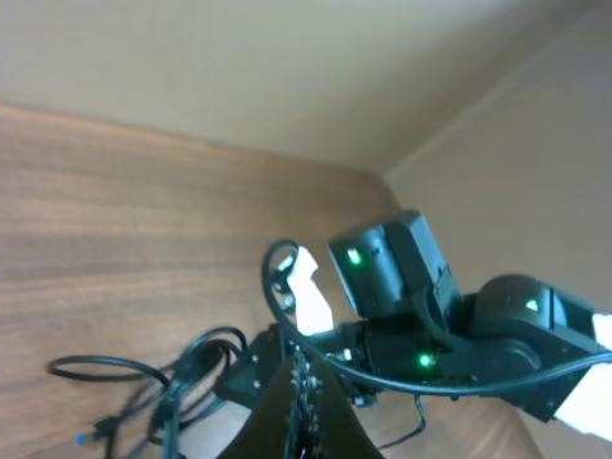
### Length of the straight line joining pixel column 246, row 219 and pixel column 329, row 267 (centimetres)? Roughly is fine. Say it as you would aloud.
seventeen centimetres

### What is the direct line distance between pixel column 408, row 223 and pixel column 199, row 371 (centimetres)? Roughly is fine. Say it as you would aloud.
twenty-seven centimetres

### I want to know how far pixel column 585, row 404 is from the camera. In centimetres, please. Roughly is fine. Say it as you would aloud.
twenty-three centimetres

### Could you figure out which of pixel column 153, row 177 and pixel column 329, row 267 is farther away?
pixel column 329, row 267

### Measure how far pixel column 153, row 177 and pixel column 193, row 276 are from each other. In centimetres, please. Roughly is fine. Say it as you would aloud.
fifteen centimetres

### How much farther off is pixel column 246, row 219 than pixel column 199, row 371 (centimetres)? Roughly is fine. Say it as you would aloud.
twenty-three centimetres

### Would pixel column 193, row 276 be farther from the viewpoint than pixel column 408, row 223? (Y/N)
Y

